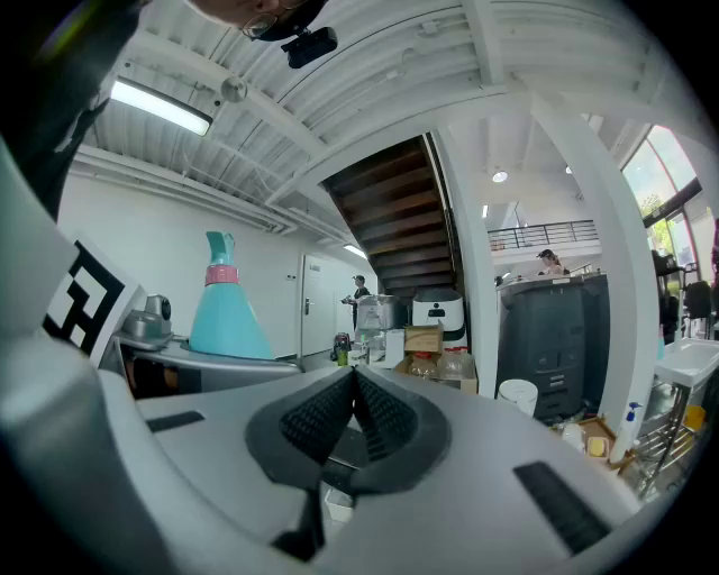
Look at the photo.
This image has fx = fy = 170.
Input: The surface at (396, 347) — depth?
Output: 1.46 m
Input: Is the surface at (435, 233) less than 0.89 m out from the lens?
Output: No
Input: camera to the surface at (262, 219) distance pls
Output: 2.29 m
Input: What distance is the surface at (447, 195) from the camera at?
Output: 2.00 m
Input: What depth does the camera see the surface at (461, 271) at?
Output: 2.39 m
